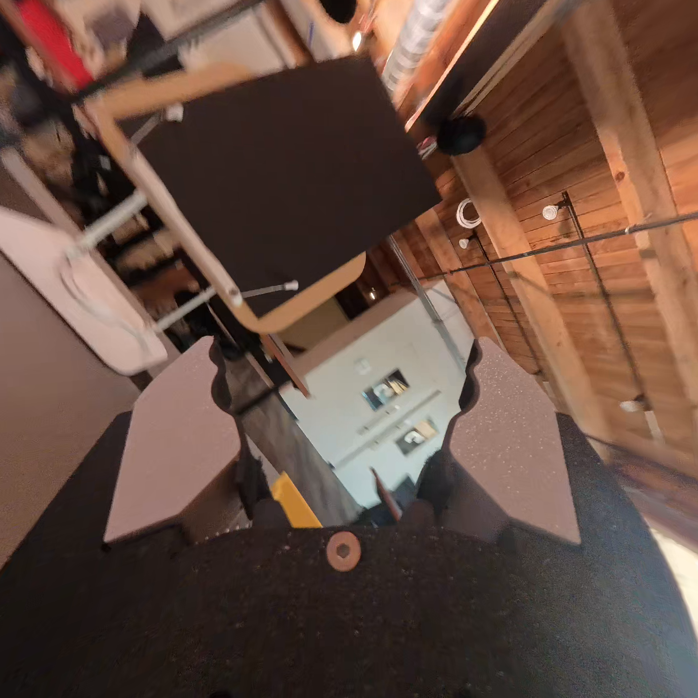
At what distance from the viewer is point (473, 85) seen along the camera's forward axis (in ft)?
6.764

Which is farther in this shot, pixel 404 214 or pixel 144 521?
pixel 404 214

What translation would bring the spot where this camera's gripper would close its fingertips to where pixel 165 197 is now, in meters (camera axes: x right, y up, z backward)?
(-0.222, 0.177, -0.213)

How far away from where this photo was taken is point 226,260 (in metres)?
0.393

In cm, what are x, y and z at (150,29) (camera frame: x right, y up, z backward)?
(-89.2, 143.4, -131.4)

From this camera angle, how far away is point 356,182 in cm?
48.8

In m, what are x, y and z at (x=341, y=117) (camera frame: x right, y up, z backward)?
(-0.012, 0.378, -0.479)

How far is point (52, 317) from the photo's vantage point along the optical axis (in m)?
0.306

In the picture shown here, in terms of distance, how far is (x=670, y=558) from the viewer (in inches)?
155.15

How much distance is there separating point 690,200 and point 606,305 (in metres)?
1.113

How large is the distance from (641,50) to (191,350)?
295.4 centimetres

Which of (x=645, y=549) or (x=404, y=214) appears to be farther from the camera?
(x=404, y=214)

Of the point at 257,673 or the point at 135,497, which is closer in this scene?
the point at 257,673

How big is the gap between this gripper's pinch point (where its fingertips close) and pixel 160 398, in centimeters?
8.3

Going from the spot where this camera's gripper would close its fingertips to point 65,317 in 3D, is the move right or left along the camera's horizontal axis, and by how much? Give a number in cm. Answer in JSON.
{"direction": "left", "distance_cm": 30.4}

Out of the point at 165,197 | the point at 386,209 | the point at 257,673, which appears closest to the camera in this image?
the point at 257,673

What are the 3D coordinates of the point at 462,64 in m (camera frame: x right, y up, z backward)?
(0.611, 1.534, -1.579)

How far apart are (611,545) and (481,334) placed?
5082 mm

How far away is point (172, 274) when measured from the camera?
8.037ft

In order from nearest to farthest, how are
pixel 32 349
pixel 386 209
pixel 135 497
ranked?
1. pixel 135 497
2. pixel 32 349
3. pixel 386 209

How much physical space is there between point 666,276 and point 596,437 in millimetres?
2554

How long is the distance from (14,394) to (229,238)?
268 millimetres

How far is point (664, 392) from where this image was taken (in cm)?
284.3

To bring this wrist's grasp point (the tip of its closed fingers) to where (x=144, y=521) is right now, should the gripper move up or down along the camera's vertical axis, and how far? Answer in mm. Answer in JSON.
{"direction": "down", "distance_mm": 42}

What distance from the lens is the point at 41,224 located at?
1.307 ft

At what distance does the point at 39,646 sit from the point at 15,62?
2480mm

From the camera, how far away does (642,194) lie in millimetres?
1913
